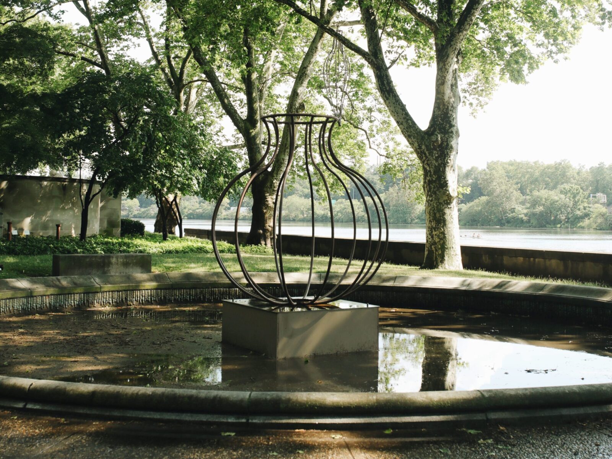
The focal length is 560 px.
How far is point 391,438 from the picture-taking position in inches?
142

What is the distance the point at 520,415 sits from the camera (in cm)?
388

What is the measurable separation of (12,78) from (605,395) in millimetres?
17464

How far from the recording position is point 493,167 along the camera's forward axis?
62.0 metres

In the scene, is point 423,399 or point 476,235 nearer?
point 423,399

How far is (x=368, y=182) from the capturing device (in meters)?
5.96

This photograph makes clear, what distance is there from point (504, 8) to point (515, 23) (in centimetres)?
110

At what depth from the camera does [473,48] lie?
51.0 feet

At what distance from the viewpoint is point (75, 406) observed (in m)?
3.99

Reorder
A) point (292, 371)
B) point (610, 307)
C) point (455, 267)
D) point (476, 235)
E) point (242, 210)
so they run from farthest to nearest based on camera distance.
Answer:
1. point (242, 210)
2. point (476, 235)
3. point (455, 267)
4. point (610, 307)
5. point (292, 371)

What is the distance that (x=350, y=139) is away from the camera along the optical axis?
2339 cm

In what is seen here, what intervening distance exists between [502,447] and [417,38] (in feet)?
42.4

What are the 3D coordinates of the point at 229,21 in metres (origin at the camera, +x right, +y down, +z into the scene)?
(-2.14, -5.84, 15.81)

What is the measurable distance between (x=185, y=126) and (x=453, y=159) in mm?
9620

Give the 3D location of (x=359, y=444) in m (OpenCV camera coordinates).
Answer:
(0.34, 1.34, 3.52)

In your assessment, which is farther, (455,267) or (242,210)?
(242,210)

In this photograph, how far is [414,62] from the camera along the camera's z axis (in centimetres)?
1659

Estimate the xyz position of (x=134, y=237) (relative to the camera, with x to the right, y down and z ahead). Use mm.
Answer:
(-5948, 286, 19562)

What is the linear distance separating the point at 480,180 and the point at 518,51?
4599cm

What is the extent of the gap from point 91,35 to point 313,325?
22.3 metres

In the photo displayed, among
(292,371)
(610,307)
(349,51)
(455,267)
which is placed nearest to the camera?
(292,371)

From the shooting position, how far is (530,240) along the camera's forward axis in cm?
3509
